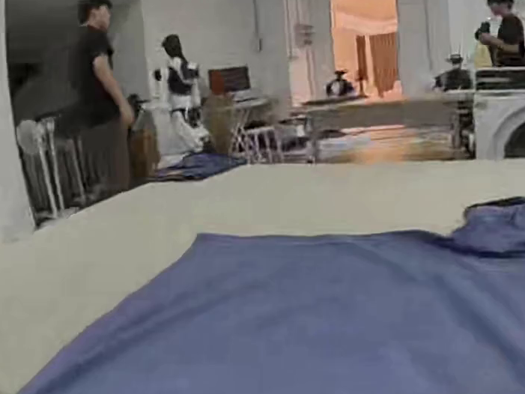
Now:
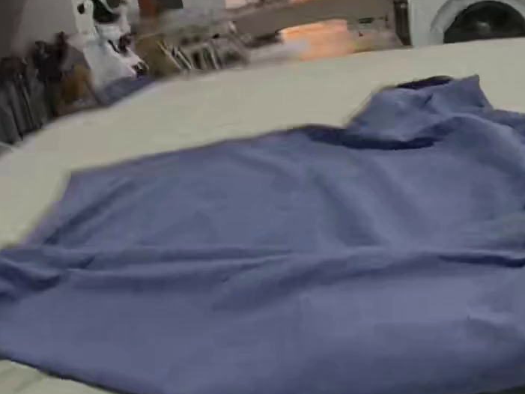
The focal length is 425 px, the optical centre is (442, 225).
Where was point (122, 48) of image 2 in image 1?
[192, 120]
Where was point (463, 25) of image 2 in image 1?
[522, 137]
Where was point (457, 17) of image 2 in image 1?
[518, 129]
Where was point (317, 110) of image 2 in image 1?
[412, 215]
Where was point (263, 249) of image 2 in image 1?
[400, 326]
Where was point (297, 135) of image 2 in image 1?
[405, 237]
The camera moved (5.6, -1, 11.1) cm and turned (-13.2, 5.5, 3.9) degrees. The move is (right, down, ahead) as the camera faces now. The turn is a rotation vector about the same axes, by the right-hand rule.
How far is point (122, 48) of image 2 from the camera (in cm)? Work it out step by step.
Same point in image 1: (192, 120)
Lens distortion: too large to triangulate
Depth ≈ 293.0 cm
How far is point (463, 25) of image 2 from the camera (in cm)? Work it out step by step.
Same point in image 1: (522, 137)
Lens distortion: too large to triangulate
Depth ≈ 149.6 cm
